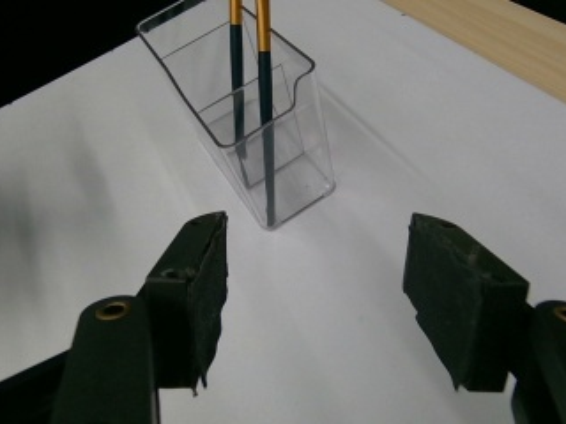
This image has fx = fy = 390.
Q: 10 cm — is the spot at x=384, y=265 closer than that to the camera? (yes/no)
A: no
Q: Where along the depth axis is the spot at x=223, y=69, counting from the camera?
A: 25.7 cm
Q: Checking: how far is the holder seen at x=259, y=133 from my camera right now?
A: 19.3 cm
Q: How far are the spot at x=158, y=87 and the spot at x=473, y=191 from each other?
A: 30.2 cm
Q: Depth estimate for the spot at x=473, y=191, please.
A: 24.7 cm
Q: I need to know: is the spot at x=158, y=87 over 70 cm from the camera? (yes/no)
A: no
